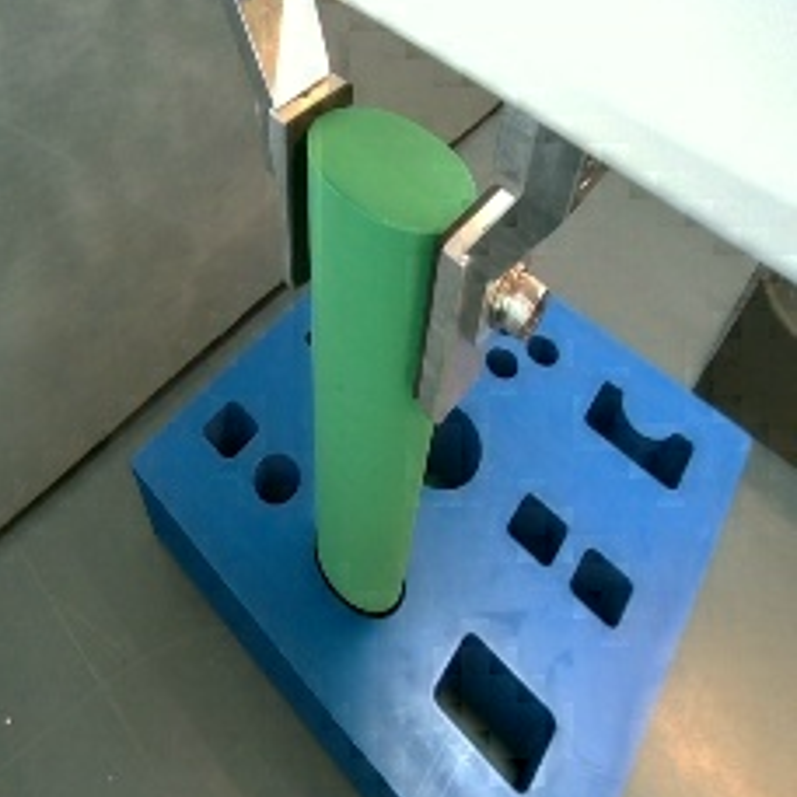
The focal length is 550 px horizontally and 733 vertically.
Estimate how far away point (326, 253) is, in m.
0.132
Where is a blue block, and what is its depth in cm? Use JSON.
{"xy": [501, 714], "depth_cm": 24.7}
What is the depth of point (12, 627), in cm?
27.7
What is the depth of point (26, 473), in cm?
30.2
